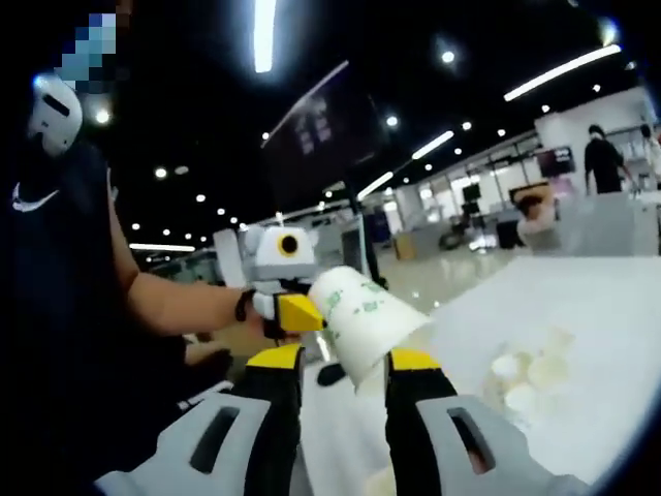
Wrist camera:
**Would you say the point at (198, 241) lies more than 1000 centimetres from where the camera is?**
Nope.

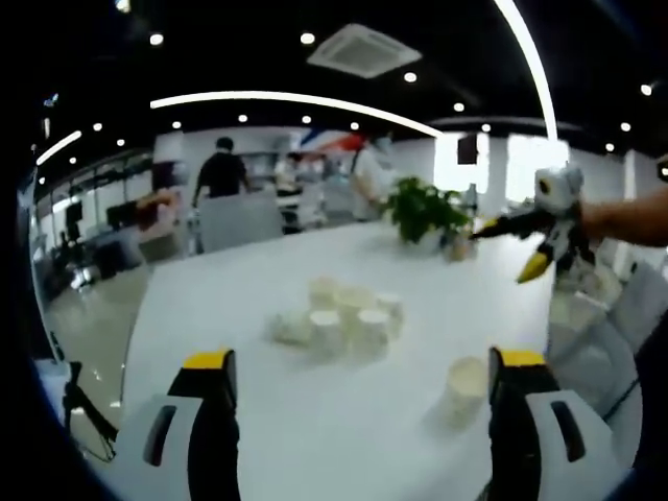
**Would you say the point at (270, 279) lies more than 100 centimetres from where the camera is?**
Nope.

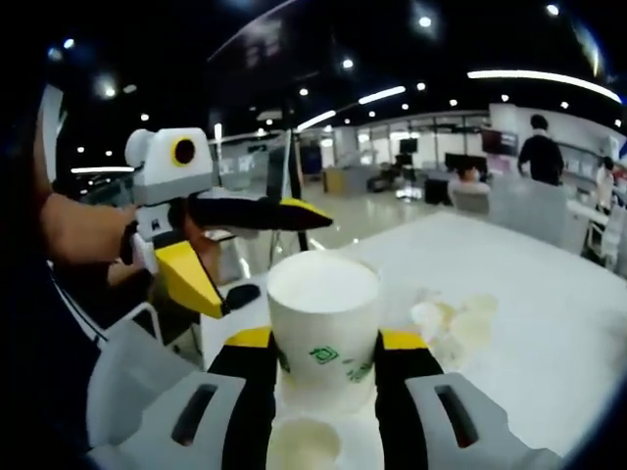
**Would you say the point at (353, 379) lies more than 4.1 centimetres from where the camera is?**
Yep.

